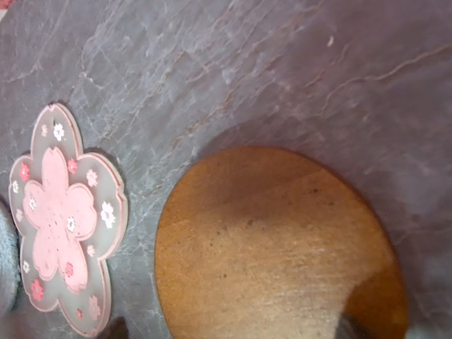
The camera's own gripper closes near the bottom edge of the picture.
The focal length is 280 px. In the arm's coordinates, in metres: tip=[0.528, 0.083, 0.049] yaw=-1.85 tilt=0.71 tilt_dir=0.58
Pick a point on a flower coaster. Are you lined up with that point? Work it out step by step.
Flower coaster: at (67, 200)
Going straight down, the gripper lands at: (259, 310)
Offset right in the picture ≈ -0.155 m
Offset up in the picture ≈ 0.033 m
Picture right, in the arm's axes = (cos(yaw), sin(yaw)) = (cos(-1.85), sin(-1.85)) = (-0.276, -0.961)
Picture up, in the arm's axes = (-sin(yaw), cos(yaw)) = (0.961, -0.276)
Move = offset right × picture right + offset up × picture up = -0.155 × (-0.276, -0.961) + 0.033 × (0.961, -0.276) = (0.074, 0.140) m
New position = tip + move = (0.528, 0.083) + (0.074, 0.140) = (0.602, 0.223) m
Distance to move = √(0.074² + 0.140²) = 0.158 m
Lined up (within 0.02 m)? 0.158 ≥ 0.02, so no
